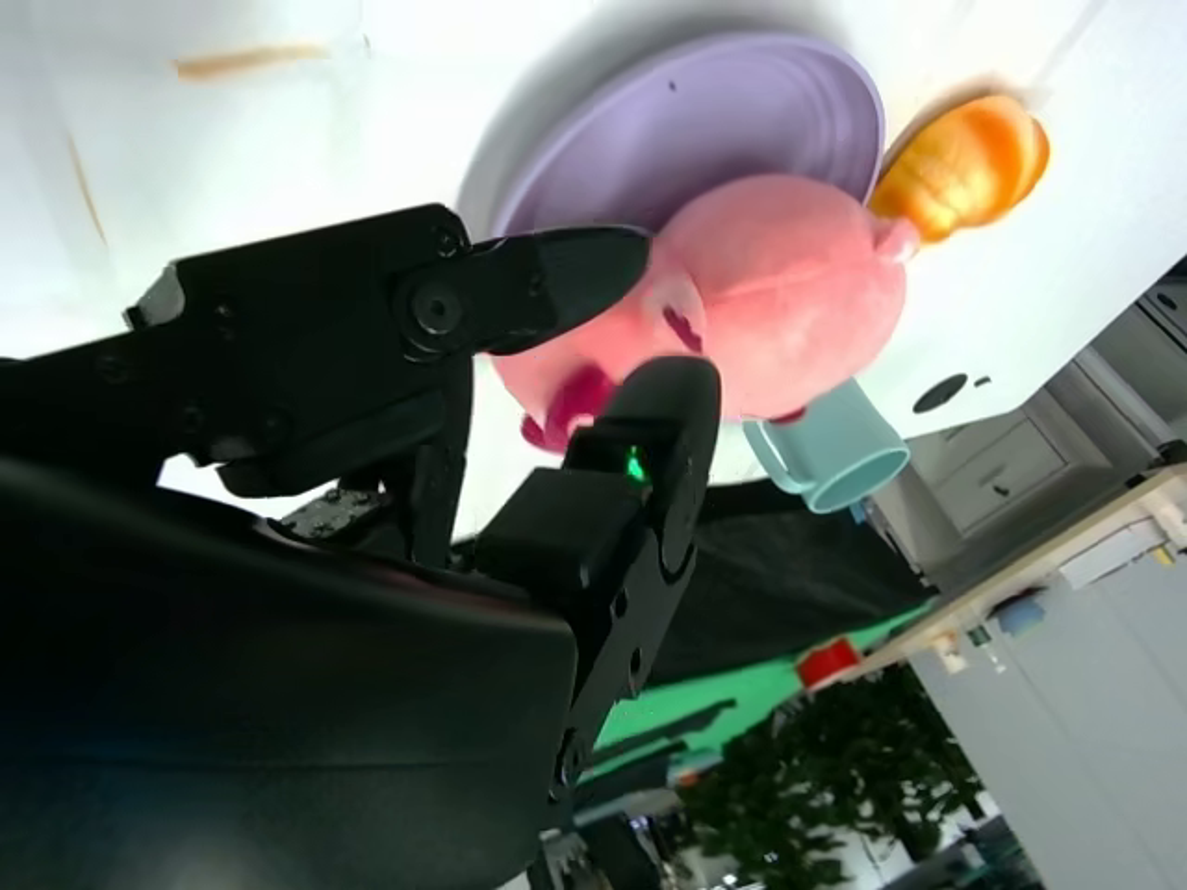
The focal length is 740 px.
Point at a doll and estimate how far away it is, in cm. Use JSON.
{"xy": [779, 306], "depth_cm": 27.8}
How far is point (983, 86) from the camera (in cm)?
36.0
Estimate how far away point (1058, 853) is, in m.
2.197
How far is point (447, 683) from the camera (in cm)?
7.2
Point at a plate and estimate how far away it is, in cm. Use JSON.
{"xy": [742, 132], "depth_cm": 31.6}
